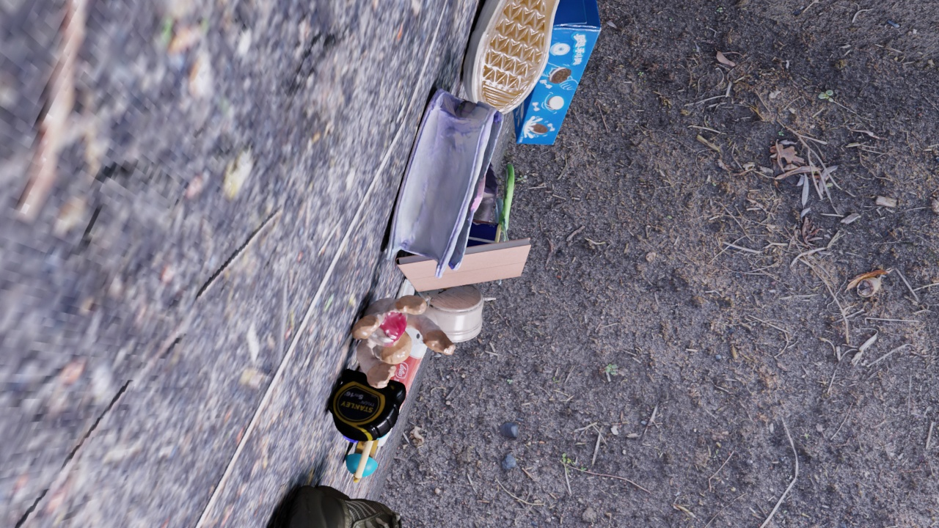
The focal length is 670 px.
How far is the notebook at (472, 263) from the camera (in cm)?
79.9
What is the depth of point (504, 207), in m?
0.942
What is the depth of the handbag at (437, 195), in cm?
62.1
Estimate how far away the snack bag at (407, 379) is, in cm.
101.2
